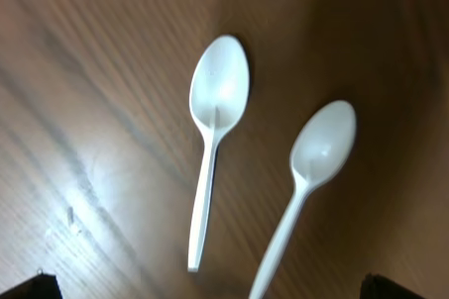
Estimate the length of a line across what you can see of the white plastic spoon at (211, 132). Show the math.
True size ≈ 17.0 cm
Endpoints: (189, 270), (228, 36)
Size in pixels = sqrt((228 - 189)^2 + (270 - 36)^2) = 237 px
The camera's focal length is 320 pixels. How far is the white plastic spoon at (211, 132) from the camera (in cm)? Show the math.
Distance = focal length * true size / size in pixels = 320 * 17.0 / 237 = 23.0 cm
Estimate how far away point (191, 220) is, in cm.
24.0
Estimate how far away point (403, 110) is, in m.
0.229
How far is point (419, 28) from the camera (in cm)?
21.4
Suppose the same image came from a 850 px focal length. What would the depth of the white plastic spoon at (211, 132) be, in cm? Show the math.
Distance = focal length * true size / size in pixels = 850 * 17.0 / 237 = 61.0 cm
